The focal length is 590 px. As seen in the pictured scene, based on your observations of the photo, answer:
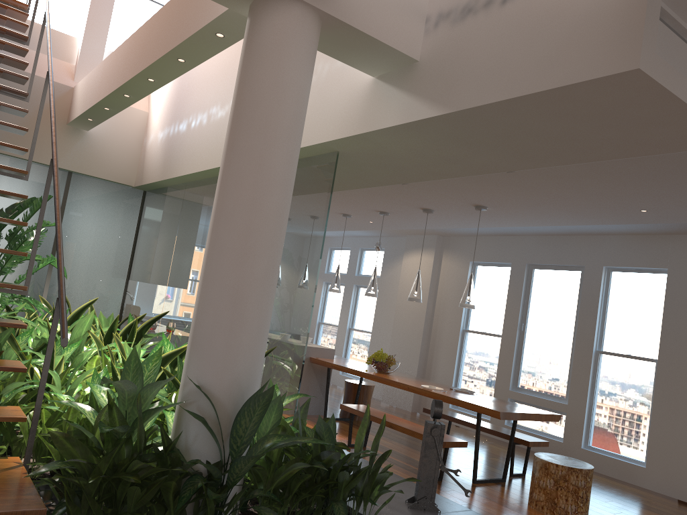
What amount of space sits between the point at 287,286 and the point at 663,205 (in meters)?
3.03

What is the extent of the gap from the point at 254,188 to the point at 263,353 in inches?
27.4

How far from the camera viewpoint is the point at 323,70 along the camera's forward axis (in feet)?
11.9

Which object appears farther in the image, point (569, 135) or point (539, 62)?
point (569, 135)

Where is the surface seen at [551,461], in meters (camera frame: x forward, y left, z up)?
(4.74, -1.65, -1.63)

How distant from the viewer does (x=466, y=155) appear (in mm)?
3275

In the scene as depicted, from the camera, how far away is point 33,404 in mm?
2740

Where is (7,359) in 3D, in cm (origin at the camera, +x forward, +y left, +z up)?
(336, 190, -57)

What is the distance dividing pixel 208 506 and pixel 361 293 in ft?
28.1

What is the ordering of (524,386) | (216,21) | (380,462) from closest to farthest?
(380,462), (216,21), (524,386)

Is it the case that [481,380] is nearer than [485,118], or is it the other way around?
[485,118]

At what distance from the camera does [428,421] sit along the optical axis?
3.16 metres

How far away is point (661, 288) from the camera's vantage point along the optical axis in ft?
21.5

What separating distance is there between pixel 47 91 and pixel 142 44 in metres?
2.24

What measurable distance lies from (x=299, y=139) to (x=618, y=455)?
5780 mm

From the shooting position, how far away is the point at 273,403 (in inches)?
104

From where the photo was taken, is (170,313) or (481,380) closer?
(170,313)

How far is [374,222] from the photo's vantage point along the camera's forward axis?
7.74 meters

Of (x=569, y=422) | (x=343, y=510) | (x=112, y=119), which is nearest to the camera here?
(x=343, y=510)

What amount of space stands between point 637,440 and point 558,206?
3.01 m

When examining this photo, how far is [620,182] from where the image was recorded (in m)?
4.22

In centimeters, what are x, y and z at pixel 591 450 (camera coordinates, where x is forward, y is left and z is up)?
(676, -281, -220)

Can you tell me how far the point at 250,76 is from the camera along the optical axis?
2.49 metres
